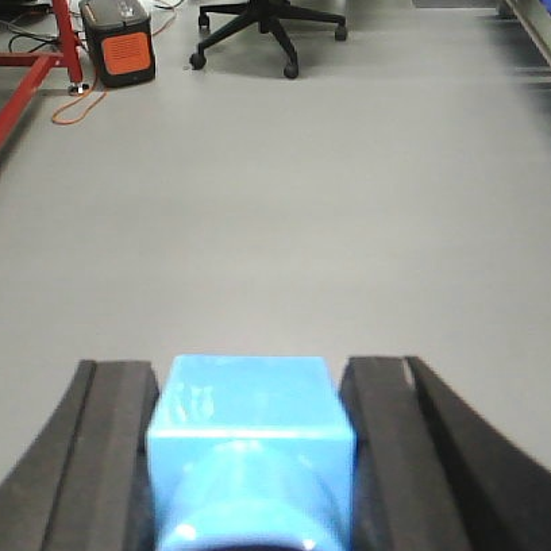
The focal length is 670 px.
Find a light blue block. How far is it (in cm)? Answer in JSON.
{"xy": [250, 424], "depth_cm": 9.8}
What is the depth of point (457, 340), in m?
1.505
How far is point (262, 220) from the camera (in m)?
1.856
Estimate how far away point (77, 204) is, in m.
1.948
